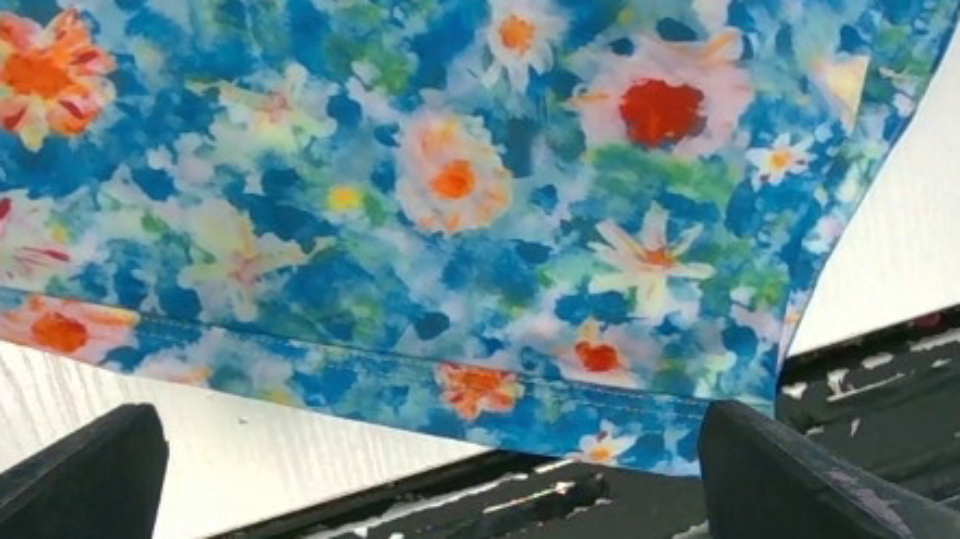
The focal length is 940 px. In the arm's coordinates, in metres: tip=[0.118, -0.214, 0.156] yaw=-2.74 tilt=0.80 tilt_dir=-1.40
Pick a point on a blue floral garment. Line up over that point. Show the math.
Blue floral garment: pixel (355, 98)
Going straight down, the gripper lands at: (332, 320)
Error right in the picture ≈ 0.007 m
Error up in the picture ≈ 0.065 m
Picture right, in the arm's axes = (cos(yaw), sin(yaw)) = (cos(-2.74), sin(-2.74)) = (-0.920, -0.391)
Picture up, in the arm's axes = (-sin(yaw), cos(yaw)) = (0.391, -0.920)
Move = error right × picture right + error up × picture up = 0.007 × (-0.920, -0.391) + 0.065 × (0.391, -0.920) = (0.019, -0.063) m
Goal = tip + move = (0.118, -0.214) + (0.019, -0.063) = (0.137, -0.277) m
Length of the move = √(0.019² + (-0.063)²) = 0.066 m
Lined up before the move (within 0.02 m)? 0.066 ≥ 0.02, so no
